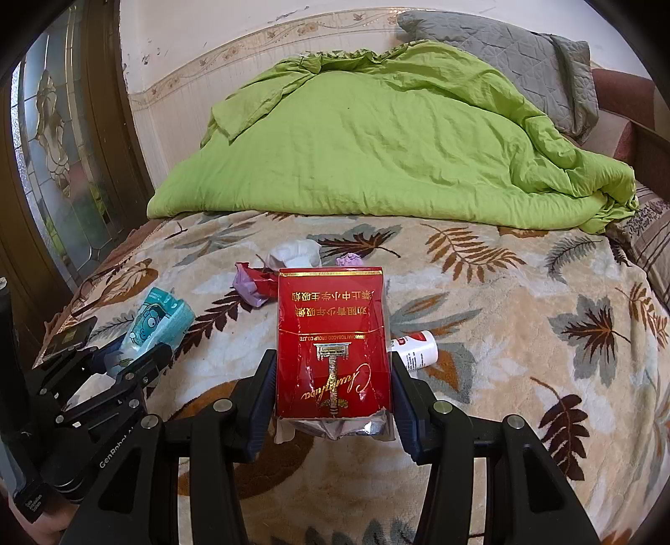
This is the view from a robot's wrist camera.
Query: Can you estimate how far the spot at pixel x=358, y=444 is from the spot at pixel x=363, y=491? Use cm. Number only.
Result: 3.7
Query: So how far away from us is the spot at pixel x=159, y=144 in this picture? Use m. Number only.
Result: 0.836
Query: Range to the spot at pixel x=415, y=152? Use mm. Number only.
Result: 434
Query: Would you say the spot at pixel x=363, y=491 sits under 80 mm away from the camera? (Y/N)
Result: N
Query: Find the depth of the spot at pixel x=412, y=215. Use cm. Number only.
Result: 41.1
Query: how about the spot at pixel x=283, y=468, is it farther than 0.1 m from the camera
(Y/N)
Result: Y
